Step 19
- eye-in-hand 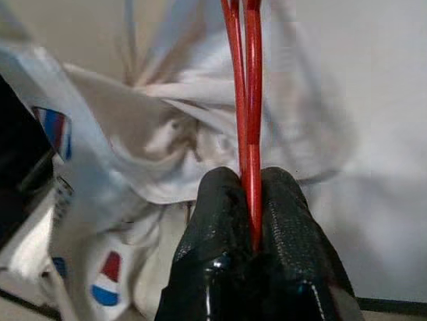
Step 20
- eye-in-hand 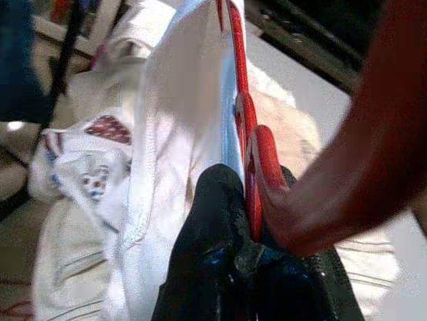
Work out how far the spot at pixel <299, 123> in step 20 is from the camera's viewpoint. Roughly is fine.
Maybe 60 centimetres.
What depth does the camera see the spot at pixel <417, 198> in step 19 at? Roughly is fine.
Estimated at 19 centimetres.
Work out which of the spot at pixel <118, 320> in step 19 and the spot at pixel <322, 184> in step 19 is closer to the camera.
I'd say the spot at pixel <322, 184> in step 19.
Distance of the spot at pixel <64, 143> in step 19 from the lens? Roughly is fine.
Close to 25 centimetres.
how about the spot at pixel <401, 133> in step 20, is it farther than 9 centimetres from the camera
No.
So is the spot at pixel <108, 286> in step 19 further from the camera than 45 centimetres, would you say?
No.
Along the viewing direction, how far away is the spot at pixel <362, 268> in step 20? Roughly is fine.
The depth is 37 centimetres.
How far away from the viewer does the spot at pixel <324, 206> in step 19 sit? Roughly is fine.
Estimated at 23 centimetres.
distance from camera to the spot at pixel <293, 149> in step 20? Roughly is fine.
Roughly 41 centimetres.
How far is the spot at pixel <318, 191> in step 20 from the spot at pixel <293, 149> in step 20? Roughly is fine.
Around 37 centimetres, point to point.
